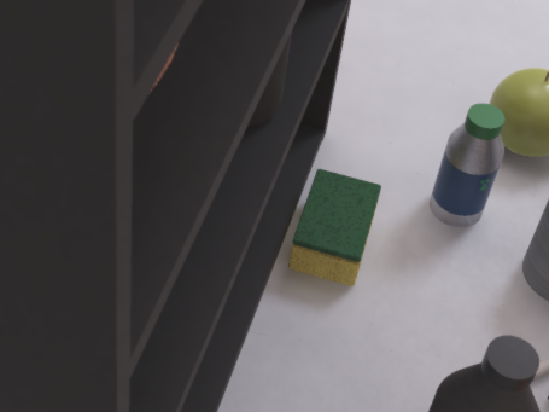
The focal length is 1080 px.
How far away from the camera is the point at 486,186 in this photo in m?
0.92

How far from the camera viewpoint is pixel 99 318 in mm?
407

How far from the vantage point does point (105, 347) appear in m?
0.42

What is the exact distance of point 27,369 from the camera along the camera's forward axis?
0.45 metres

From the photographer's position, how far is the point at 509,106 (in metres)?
0.98

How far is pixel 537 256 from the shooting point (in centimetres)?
89.3
